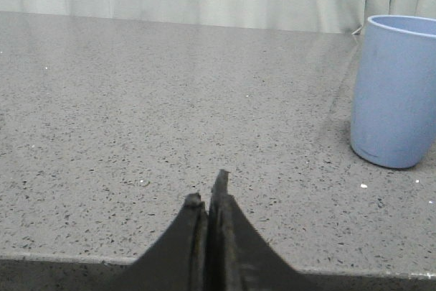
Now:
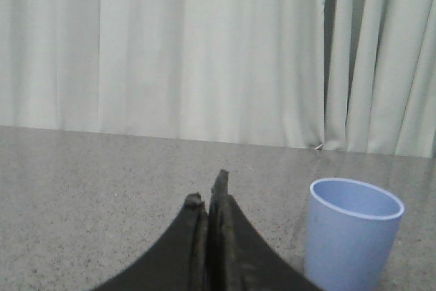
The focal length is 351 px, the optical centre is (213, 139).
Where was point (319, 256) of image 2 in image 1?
[374, 99]
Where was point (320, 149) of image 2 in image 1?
[358, 33]
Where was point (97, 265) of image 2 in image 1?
[117, 122]
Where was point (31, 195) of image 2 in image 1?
[42, 66]
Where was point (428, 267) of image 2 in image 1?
out of view
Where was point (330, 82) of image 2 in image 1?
out of view
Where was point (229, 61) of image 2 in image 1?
out of view
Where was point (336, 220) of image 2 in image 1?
[404, 46]
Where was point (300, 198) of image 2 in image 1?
[338, 73]
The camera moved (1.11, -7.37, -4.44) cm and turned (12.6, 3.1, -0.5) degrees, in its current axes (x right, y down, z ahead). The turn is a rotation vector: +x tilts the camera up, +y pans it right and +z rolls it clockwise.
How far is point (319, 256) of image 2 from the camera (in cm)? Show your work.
Match in image 1: (374, 99)
Lens distortion: small
With the camera's turn undone = (374, 99) rotated by (-12.6, -3.1, 0.5) degrees = (351, 178)
Parallax in y = 178 - 256 = -78 px
Pixels from centre = 178 - 139 = 39 px
Depth = (focal length * move down - pixels from centre * move ahead) / parallax = (351 * (-7.37) - 39 * (-4.44)) / (-78) = (-2586.87 - (-173.16)) / (-78) = -2413.71 / (-78) = 30.9 cm
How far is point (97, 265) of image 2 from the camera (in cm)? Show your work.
Match in image 1: (117, 122)
Lens distortion: small
With the camera's turn undone = (117, 122) rotated by (-12.6, -3.1, 0.5) degrees = (95, 199)
Parallax in y = 199 - 265 = -66 px
Pixels from centre = 199 - 139 = 60 px
Depth = (focal length * move down - pixels from centre * move ahead) / parallax = (351 * (-7.37) - 60 * (-4.44)) / (-66) = (-2586.87 - (-266.4)) / (-66) = -2320.47 / (-66) = 35.2 cm
